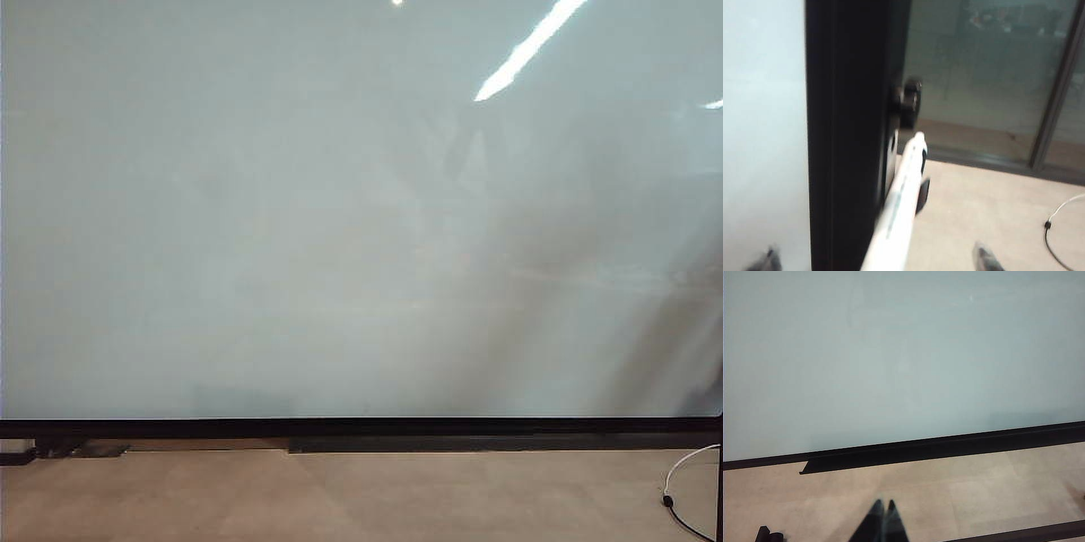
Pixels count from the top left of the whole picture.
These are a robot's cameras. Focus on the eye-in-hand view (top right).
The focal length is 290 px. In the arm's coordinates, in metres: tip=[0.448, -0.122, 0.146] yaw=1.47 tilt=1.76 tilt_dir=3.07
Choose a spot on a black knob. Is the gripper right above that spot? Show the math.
Black knob: pixel (907, 102)
Going straight down, the gripper lands at: (876, 262)
Offset right in the image ≈ 0.004 m
Offset up in the image ≈ 0.037 m
Image right, in the arm's axes = (cos(yaw), sin(yaw)) = (cos(1.47), sin(1.47)) = (0.101, 0.995)
Image up, in the arm's axes = (-sin(yaw), cos(yaw)) = (-0.995, 0.101)
Move = offset right · image right + offset up · image up = 0.004 · (0.101, 0.995) + 0.037 · (-0.995, 0.101) = (-0.036, 0.008) m
Goal = tip + move = (0.448, -0.122) + (-0.036, 0.008) = (0.412, -0.114) m
Distance to move = √((-0.036)² + 0.008²) = 0.037 m
Lined up (within 0.02 m)? 0.037 ≥ 0.02, so no
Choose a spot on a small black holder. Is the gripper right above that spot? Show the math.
Small black holder: pixel (922, 194)
Going straight down, the gripper lands at: (876, 262)
Offset right in the image ≈ 0.018 m
Offset up in the image ≈ 0.054 m
Image right, in the arm's axes = (cos(yaw), sin(yaw)) = (cos(1.47), sin(1.47)) = (0.101, 0.995)
Image up, in the arm's axes = (-sin(yaw), cos(yaw)) = (-0.995, 0.101)
Move = offset right · image right + offset up · image up = 0.018 · (0.101, 0.995) + 0.054 · (-0.995, 0.101) = (-0.052, 0.023) m
Goal = tip + move = (0.448, -0.122) + (-0.052, 0.023) = (0.396, -0.099) m
Distance to move = √((-0.052)² + 0.023²) = 0.057 m
Lined up (within 0.02 m)? 0.057 ≥ 0.02, so no
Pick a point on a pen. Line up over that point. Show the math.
Pen: pixel (898, 219)
Going straight down, the gripper lands at: (876, 262)
Offset right in the image ≈ 0.006 m
Offset up in the image ≈ 0.023 m
Image right, in the arm's axes = (cos(yaw), sin(yaw)) = (cos(1.47), sin(1.47)) = (0.101, 0.995)
Image up, in the arm's axes = (-sin(yaw), cos(yaw)) = (-0.995, 0.101)
Move = offset right · image right + offset up · image up = 0.006 · (0.101, 0.995) + 0.023 · (-0.995, 0.101) = (-0.022, 0.008) m
Goal = tip + move = (0.448, -0.122) + (-0.022, 0.008) = (0.426, -0.114) m
Distance to move = √((-0.022)² + 0.008²) = 0.023 m
Lined up before moving (within 0.02 m)? 0.023 ≥ 0.02, so no
